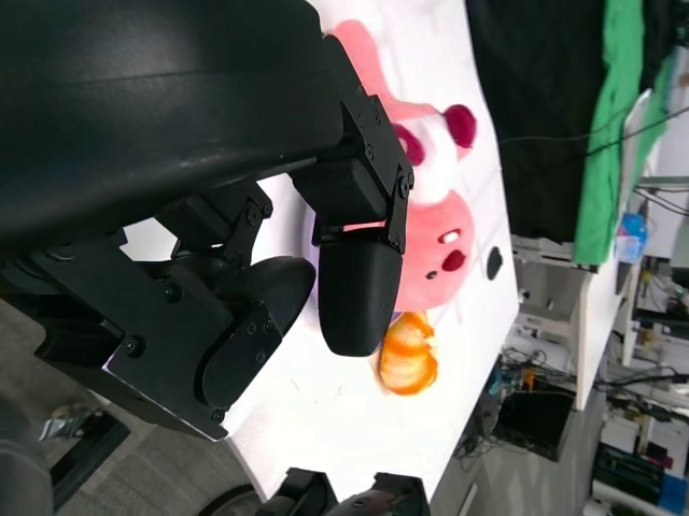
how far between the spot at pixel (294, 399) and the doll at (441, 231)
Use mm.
198 millimeters
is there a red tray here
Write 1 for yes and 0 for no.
0
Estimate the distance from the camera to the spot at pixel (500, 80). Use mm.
842 millimeters
